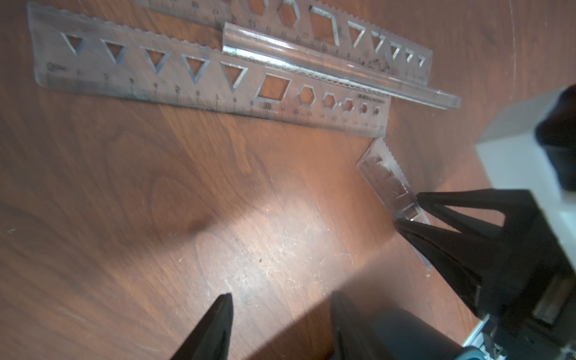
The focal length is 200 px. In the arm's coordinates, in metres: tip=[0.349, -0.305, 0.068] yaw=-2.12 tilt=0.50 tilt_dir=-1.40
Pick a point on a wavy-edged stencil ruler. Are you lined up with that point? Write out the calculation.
Wavy-edged stencil ruler: at (93, 55)
Going straight down, the gripper lands at: (256, 248)
Gap right in the image ≈ -0.077 m
Gap up in the image ≈ 0.107 m
Image right, in the arm's axes = (cos(yaw), sin(yaw)) = (cos(-2.12), sin(-2.12)) = (-0.522, -0.853)
Image up, in the arm's axes = (-sin(yaw), cos(yaw)) = (0.853, -0.522)
Move = gap right · image right + gap up · image up = -0.077 · (-0.522, -0.853) + 0.107 · (0.853, -0.522) = (0.131, 0.010) m
Target = tip + move = (0.349, -0.305) + (0.131, 0.010) = (0.480, -0.295) m
Length of the move = √(0.131² + 0.010²) = 0.131 m
Lined up (within 0.02 m)? 0.131 ≥ 0.02, so no
